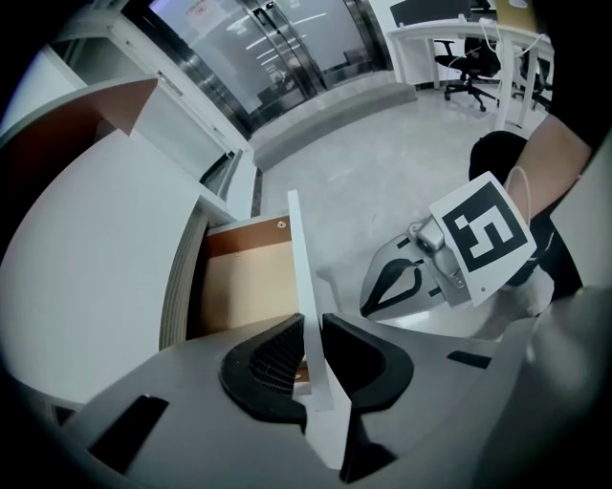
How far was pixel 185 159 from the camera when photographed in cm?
118.8

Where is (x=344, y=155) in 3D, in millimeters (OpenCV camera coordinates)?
(258, -656, 939)

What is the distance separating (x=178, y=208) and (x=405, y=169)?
950 mm

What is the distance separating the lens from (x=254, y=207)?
1.030 meters

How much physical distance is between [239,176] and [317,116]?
1016 mm

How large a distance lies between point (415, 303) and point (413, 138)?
1183mm

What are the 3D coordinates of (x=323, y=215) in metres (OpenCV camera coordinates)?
(0.078, -0.162, 0.775)

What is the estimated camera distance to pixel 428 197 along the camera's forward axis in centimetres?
54.8

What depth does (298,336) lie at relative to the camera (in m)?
0.092

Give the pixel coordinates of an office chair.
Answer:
[469, 62]

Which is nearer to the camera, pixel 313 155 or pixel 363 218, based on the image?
pixel 363 218

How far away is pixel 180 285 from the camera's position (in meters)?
0.108

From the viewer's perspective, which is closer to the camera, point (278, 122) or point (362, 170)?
point (362, 170)

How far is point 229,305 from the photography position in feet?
0.510

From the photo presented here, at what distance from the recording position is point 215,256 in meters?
0.190

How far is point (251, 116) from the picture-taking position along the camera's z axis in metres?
1.194

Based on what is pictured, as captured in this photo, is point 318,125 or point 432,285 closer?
point 432,285

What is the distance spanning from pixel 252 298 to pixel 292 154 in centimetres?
150.3
